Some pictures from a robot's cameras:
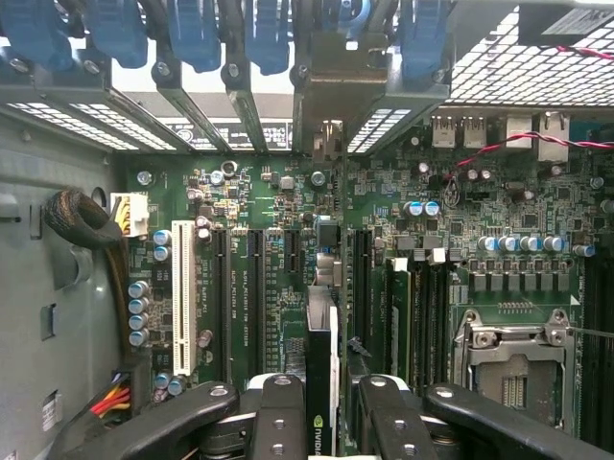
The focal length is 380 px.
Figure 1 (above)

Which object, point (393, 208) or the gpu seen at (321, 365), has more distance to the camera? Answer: point (393, 208)
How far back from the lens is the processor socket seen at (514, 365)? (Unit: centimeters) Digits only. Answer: 22.8
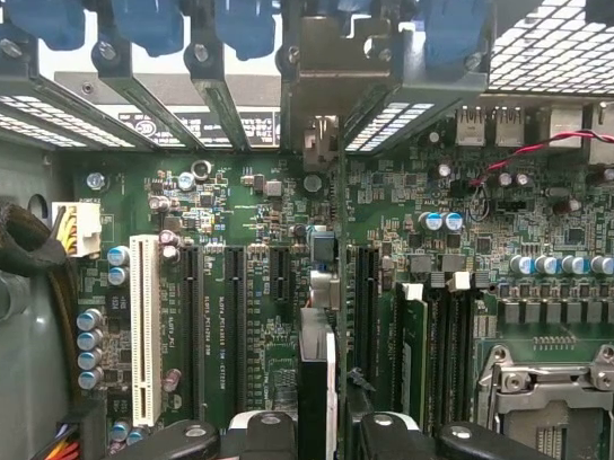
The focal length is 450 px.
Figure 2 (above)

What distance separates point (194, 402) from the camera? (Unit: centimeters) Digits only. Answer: 20.5
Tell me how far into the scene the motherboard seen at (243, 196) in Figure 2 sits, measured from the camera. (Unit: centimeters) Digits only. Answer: 20.8
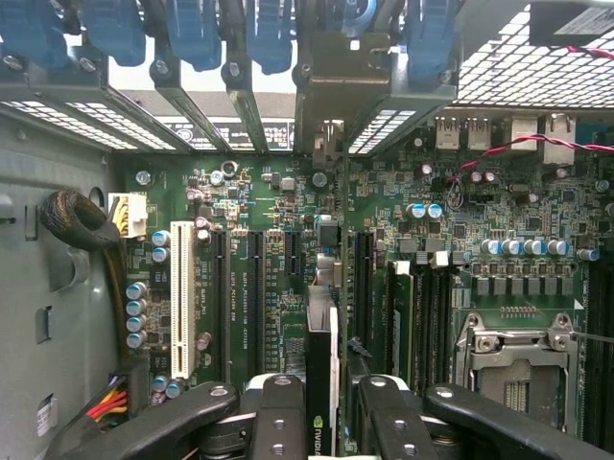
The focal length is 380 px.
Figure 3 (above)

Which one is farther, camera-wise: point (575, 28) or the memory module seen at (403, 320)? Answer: memory module seen at (403, 320)
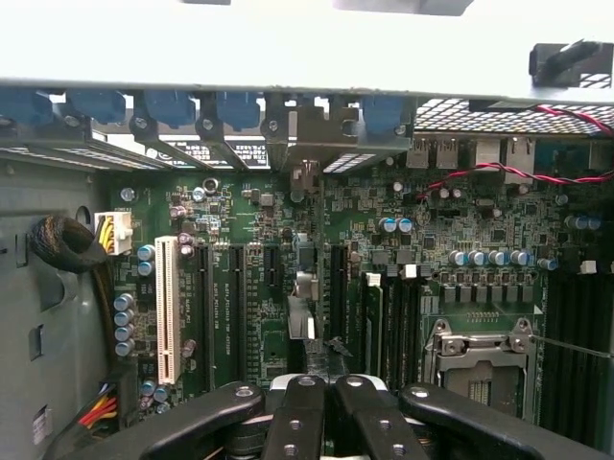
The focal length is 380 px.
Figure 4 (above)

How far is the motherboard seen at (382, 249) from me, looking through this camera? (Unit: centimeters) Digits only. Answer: 23.5
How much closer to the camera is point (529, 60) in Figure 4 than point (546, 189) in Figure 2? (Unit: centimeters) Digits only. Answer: 13.4
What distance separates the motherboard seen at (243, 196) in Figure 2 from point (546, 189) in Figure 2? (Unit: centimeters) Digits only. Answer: 14.5
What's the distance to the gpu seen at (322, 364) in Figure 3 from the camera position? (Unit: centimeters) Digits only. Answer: 12.1
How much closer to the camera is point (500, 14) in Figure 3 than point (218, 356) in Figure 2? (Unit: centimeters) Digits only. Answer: 11.8
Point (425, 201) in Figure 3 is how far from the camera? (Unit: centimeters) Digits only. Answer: 22.0
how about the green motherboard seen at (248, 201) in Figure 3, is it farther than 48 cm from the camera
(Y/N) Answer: N.
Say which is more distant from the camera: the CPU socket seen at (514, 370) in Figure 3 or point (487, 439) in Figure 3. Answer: CPU socket seen at (514, 370) in Figure 3
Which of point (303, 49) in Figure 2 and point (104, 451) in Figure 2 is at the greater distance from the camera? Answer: point (104, 451) in Figure 2
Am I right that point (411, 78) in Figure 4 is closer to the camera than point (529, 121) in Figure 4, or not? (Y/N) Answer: Y.
